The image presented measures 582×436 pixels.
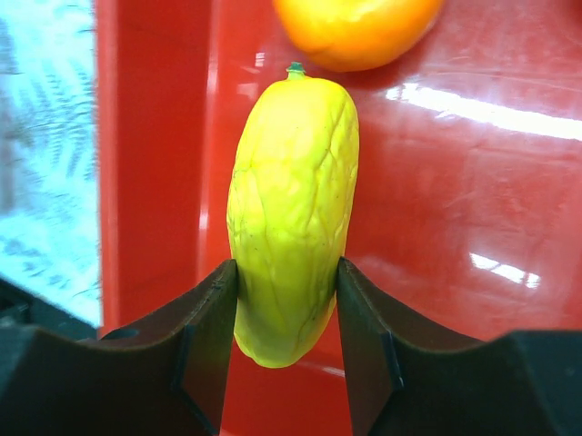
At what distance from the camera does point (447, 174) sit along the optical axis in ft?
0.634

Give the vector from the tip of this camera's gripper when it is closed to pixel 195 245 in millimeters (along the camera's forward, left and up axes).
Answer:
(110, 68, 2)

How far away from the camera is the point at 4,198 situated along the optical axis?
13.57 inches

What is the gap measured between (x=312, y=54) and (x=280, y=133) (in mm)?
67

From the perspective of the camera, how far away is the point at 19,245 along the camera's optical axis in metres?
0.351

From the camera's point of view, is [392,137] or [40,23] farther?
[40,23]

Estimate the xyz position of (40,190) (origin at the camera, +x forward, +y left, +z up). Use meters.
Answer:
(0.323, 0.229, 0.029)

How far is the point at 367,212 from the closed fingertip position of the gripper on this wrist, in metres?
0.084

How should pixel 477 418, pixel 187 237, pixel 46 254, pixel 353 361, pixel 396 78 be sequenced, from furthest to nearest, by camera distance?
pixel 46 254, pixel 187 237, pixel 396 78, pixel 353 361, pixel 477 418

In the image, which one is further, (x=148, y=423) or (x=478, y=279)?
(x=478, y=279)

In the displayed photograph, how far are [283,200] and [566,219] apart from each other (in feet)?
0.504

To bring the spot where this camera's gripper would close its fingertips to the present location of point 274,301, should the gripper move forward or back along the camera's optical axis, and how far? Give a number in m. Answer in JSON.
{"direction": "back", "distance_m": 0.019}

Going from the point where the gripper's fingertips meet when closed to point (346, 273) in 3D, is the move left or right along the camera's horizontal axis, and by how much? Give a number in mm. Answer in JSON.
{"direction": "right", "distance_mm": 21}

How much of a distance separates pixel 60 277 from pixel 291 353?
11.62 inches

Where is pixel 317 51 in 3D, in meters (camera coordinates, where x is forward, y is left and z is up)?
(0.156, -0.012, 0.075)

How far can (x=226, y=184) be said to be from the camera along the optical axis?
9.64 inches

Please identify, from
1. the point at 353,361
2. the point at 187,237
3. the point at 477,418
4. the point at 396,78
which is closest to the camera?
the point at 477,418

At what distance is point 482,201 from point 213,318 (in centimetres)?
15.9

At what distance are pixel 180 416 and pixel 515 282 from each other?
0.188 meters

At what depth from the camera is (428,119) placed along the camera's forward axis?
191mm

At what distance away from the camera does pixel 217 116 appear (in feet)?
0.778

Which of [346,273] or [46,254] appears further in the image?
[46,254]

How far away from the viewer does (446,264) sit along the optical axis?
0.666 feet

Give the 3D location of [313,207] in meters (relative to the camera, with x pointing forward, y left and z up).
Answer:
(0.118, -0.007, 0.005)

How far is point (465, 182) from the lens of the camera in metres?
0.191

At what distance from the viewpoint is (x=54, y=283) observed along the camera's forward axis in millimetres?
345

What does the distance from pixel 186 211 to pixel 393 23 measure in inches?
6.59
